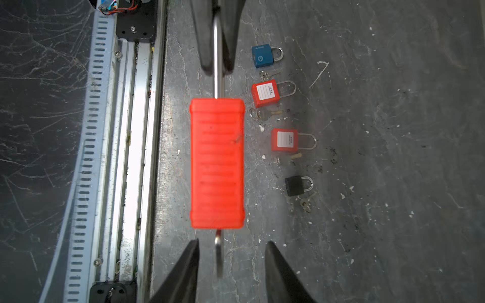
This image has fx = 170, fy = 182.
(1) Given the labelled red lock at (265,93) and the blue padlock at (263,59), which one is closer to the end-effector's fingertips?
Solution: The labelled red lock.
(2) The small key at (260,114) remains still. In the picture, must the blue padlock at (263,59) travel down or up to get to it?
Solution: Down.
(3) gripper close to the small key at (260,114): should it move right or left to line up?
Solution: Right.
(4) Does pushing the gripper 20 cm ahead make its fingertips overshoot the small key at (260,114)? True or false?
Solution: False.
